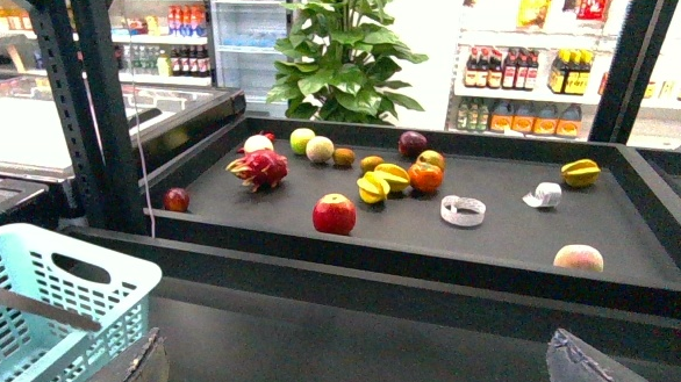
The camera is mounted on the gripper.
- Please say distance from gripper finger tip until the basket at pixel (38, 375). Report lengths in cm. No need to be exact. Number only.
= 43
